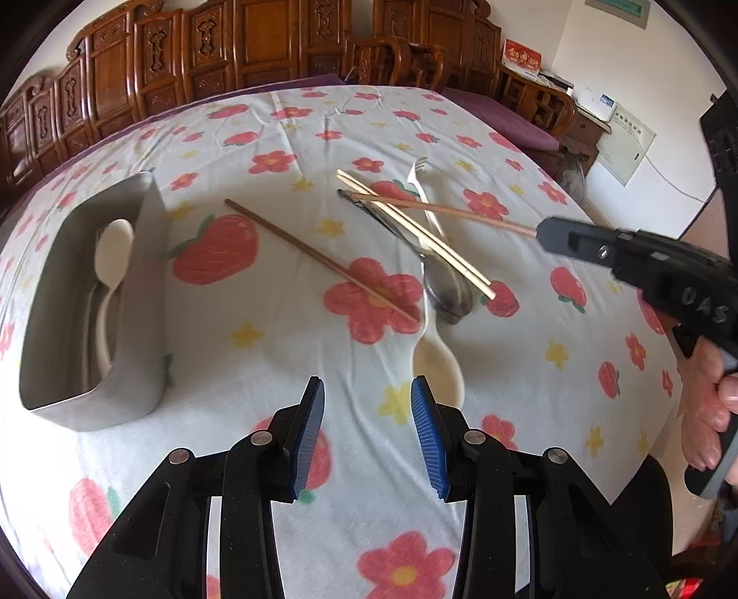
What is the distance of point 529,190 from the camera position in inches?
12.45

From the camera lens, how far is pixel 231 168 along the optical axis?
26.5 centimetres

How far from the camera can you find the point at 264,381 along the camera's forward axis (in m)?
0.156

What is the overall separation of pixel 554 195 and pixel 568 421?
33.4cm

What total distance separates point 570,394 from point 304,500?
19.9 centimetres

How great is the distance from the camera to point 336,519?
0.121 metres

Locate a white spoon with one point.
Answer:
(113, 258)

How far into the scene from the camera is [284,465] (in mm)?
68

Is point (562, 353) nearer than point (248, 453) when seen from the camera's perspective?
No

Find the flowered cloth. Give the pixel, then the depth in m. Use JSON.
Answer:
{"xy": [258, 369], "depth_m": 0.159}

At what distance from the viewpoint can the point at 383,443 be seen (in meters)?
0.146

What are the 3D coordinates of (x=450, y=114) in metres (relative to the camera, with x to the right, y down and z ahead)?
(0.163, -0.396, 0.444)

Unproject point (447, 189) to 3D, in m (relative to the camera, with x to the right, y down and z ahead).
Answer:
(0.086, -0.135, 0.279)

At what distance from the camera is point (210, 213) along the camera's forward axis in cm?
22.4

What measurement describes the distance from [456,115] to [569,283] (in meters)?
0.423

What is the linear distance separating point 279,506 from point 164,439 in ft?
0.265

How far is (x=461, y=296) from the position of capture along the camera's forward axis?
0.199m

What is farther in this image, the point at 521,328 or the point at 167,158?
the point at 167,158

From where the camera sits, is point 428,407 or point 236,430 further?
point 236,430
